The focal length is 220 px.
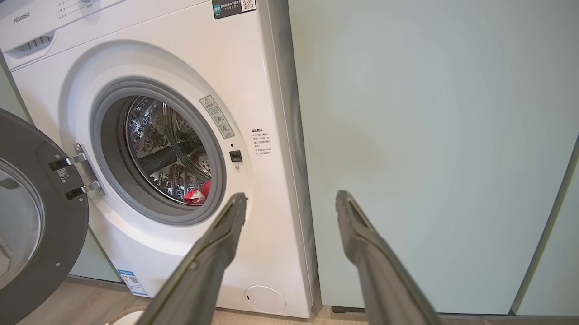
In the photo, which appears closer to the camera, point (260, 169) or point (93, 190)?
point (260, 169)

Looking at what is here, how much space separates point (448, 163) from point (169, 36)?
1.636 feet

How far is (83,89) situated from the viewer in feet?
1.423

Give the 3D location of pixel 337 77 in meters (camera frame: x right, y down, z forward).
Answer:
(0.074, -0.132, 0.334)

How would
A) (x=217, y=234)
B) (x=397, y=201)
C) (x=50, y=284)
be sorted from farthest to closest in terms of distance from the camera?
(x=50, y=284) → (x=397, y=201) → (x=217, y=234)

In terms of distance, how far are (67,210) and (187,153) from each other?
1.295ft

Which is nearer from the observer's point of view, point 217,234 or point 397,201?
point 217,234

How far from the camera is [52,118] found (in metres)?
0.463

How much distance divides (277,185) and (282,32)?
26.0 cm

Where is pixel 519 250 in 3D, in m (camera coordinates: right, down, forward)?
(0.435, 0.162, 0.392)

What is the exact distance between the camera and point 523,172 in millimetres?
340

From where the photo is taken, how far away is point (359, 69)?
32.5cm

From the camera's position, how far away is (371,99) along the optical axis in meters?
0.338

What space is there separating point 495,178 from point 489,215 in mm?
74

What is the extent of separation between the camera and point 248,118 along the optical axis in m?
0.377

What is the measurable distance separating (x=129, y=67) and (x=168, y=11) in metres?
0.136

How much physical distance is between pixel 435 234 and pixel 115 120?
0.719 m

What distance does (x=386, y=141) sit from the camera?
358 mm

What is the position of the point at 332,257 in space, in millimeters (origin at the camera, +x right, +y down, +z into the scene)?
(94, 202, 473)

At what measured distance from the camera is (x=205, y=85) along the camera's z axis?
38.0cm

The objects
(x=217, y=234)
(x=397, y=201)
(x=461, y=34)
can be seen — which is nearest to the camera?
(x=217, y=234)

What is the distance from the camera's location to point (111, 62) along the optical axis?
1.298ft

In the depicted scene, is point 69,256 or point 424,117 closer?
point 424,117
